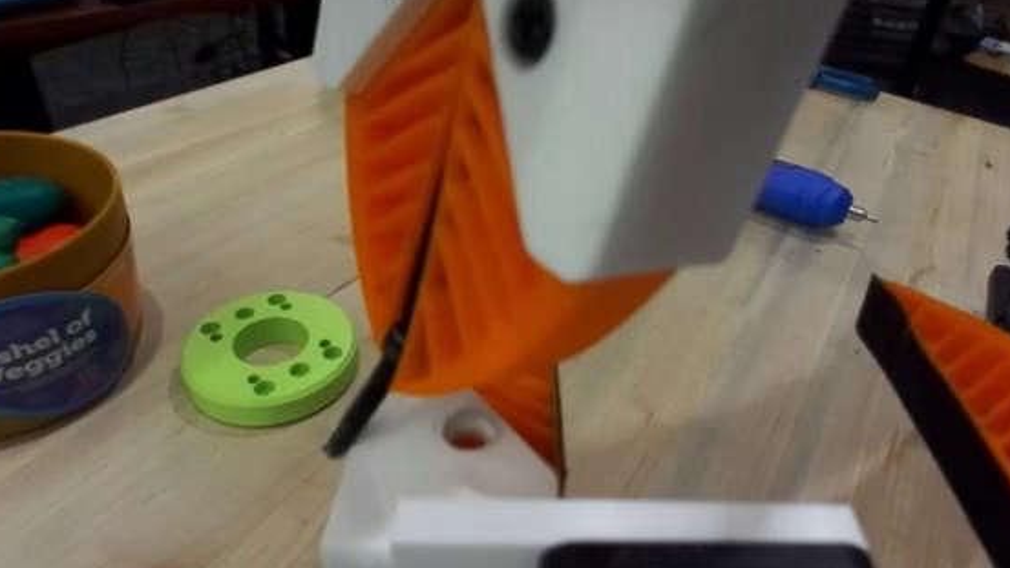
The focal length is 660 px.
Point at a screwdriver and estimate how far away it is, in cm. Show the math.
Pixel: (806, 198)
Endpoints: (810, 227), (828, 175)
Size in pixels = √((828 - 810)² + (227 - 175)²) = 55 px
True size ≈ 4.4 cm
Depth = focal length × true size / size in pixels = 660 × 4.4 / 55 = 52.8 cm
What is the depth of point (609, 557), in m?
0.084
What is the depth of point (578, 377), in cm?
38.1
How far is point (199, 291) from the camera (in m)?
0.400
